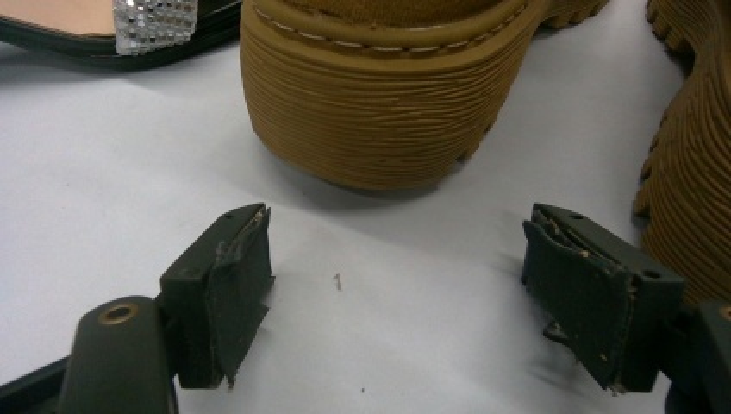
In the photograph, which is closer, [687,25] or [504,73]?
[504,73]

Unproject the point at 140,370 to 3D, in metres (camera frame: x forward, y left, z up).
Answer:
(0.050, 0.030, -0.022)

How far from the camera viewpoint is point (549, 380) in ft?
0.298

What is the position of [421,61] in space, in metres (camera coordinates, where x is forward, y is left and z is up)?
(0.089, -0.013, 0.034)

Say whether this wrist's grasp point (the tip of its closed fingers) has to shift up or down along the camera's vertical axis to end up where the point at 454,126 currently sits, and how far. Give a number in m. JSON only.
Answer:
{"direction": "up", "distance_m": 0.028}

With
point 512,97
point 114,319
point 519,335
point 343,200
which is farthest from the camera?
point 512,97

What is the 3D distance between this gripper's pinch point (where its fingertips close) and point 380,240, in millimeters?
6

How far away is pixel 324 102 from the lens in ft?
0.311

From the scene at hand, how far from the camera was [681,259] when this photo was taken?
0.098 metres

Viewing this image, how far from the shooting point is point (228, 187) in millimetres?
128

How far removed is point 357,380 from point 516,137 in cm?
10.4

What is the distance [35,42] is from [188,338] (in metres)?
0.175

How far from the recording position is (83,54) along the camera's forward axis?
0.162 meters

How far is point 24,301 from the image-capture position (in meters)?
0.103

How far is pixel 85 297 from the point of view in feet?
0.339

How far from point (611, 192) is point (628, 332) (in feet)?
0.258

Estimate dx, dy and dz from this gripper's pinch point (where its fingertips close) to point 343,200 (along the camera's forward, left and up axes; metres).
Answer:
(0.012, 0.016, 0.008)

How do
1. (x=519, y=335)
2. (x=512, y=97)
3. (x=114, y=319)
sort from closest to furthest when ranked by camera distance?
1. (x=114, y=319)
2. (x=519, y=335)
3. (x=512, y=97)

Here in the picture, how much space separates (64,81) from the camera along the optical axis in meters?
0.166

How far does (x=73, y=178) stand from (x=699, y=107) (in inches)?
7.92

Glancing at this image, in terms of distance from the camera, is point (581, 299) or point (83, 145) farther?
point (83, 145)

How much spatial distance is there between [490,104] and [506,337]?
0.064 meters

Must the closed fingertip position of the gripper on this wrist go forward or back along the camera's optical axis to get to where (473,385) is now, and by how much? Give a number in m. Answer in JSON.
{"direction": "back", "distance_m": 0.022}

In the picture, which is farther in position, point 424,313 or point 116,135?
point 116,135

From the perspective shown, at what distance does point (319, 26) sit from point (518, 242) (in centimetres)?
8.3

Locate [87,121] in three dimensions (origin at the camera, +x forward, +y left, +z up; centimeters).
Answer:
(15.0, 11.2, 3.4)

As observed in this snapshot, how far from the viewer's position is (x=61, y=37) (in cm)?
15.8
